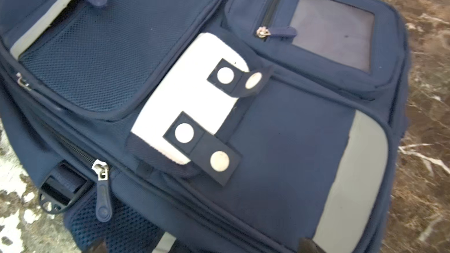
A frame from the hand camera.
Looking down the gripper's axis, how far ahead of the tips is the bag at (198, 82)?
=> 9.7 centimetres.
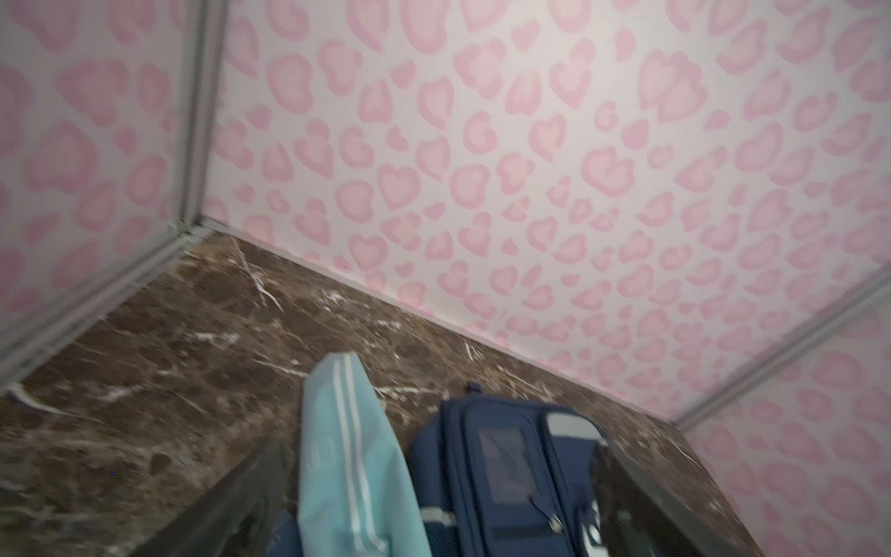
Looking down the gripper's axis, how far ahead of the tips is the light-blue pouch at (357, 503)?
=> 10.9 centimetres.
